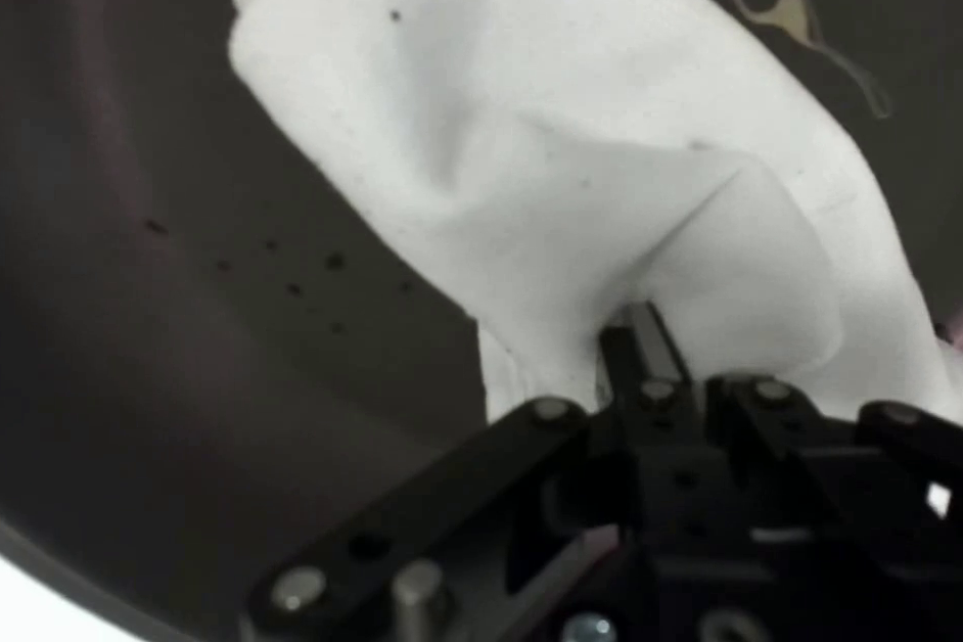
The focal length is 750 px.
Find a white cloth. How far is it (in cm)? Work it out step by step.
Pixel: (562, 132)
Edge pixels: (458, 302), (780, 65)
Size in the image = √((780 - 458)² + (302 - 65)²) = 400 px
Physical size ≈ 8.1 cm
Distance = focal length · physical size / size in the image = 750 · 8.1 / 400 = 15.2 cm
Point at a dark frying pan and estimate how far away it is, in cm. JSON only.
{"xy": [163, 341], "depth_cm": 18.1}
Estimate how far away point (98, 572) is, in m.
0.158
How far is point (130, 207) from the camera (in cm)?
17.2
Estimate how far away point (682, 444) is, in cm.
10.9
